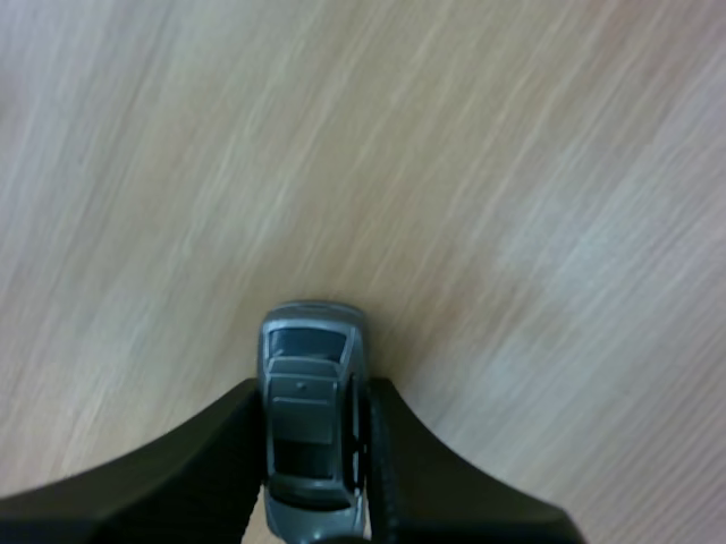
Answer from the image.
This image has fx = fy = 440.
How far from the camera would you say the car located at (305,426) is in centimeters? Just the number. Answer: 10.1
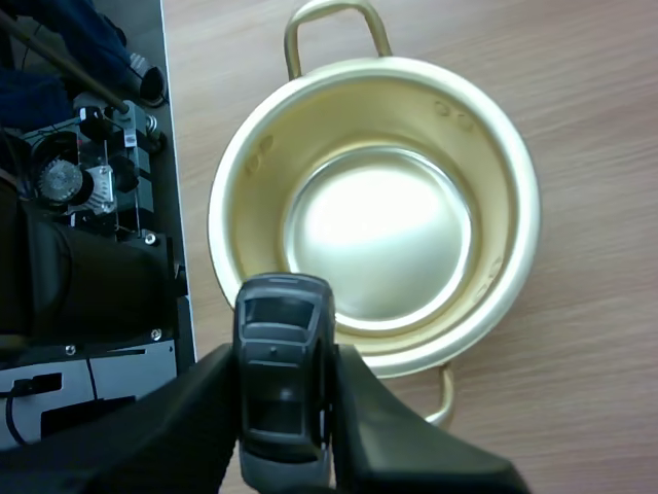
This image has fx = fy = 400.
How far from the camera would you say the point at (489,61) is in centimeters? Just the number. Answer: 29.1
